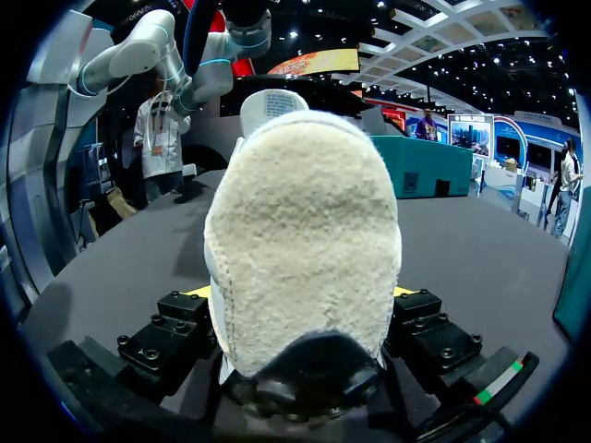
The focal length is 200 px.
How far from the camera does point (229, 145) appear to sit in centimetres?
238.7

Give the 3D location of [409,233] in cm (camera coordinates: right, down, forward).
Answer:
(16.0, 2.8, 24.6)

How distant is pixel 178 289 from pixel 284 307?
15.5 cm

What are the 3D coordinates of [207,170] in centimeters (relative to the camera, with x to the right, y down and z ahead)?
(-122.4, -58.4, 242.0)

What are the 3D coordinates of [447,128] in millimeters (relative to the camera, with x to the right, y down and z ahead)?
(5217, -2939, 4844)

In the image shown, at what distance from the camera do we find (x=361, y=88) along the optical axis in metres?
5.28

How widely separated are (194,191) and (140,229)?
268 mm

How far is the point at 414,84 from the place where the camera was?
4.89 m

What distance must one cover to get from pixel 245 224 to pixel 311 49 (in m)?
6.60

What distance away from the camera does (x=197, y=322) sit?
2.45 inches

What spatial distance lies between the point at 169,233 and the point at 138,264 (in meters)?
0.09

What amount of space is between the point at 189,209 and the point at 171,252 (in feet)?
0.60

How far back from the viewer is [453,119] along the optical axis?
14.687 feet

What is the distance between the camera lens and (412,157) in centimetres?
36.6

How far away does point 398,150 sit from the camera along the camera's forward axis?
36.9 centimetres

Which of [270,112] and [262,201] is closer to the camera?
[262,201]

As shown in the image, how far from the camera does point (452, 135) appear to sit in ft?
15.29

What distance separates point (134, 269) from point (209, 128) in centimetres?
262.6

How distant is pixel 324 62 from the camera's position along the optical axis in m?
4.59

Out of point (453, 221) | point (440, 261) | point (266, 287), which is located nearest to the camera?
point (266, 287)

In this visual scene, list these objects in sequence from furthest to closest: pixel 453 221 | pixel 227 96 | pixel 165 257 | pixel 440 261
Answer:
pixel 227 96
pixel 453 221
pixel 165 257
pixel 440 261

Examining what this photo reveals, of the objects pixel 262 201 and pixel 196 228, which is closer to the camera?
pixel 262 201

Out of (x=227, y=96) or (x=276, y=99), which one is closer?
(x=276, y=99)
